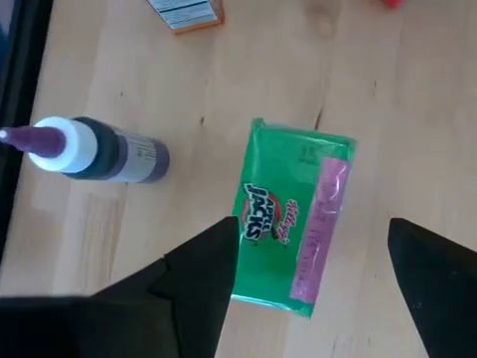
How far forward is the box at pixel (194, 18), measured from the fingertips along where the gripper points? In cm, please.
16.4 cm ahead.
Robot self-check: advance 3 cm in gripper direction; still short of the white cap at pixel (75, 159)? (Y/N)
Y
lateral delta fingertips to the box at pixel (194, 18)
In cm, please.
Best guess: 7.9 cm left.
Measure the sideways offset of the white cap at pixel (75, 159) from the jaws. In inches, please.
Roughly 4.6 in left for the white cap at pixel (75, 159).
